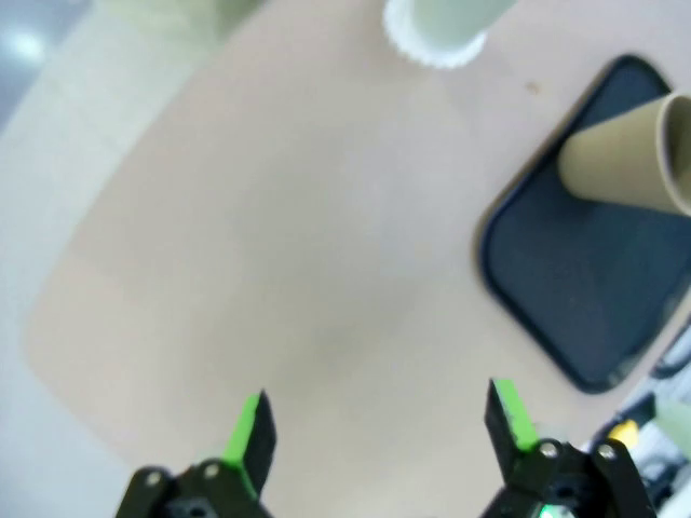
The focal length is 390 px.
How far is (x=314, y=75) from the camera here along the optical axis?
0.33m

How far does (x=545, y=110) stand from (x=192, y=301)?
0.39 meters

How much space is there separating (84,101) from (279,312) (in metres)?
0.36

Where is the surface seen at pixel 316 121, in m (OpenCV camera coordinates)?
(-0.025, -0.127, 0.331)

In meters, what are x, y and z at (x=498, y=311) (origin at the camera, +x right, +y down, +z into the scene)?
(0.148, 0.044, 0.358)

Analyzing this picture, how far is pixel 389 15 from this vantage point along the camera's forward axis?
0.32 m

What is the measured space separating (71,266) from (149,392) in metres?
0.16

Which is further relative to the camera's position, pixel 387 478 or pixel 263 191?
pixel 387 478

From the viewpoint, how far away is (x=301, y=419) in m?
0.37

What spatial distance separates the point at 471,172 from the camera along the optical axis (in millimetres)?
339

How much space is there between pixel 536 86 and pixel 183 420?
0.49m

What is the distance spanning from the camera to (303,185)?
0.34m

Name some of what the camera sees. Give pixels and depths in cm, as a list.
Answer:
- lacy white coaster [432, 53]: 32.1 cm

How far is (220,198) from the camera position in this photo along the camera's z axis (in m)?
0.34

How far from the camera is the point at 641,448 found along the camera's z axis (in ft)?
1.84

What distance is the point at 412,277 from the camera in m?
0.35

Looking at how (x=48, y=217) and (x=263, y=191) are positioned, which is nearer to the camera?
(x=263, y=191)

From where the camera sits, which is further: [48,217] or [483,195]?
[48,217]
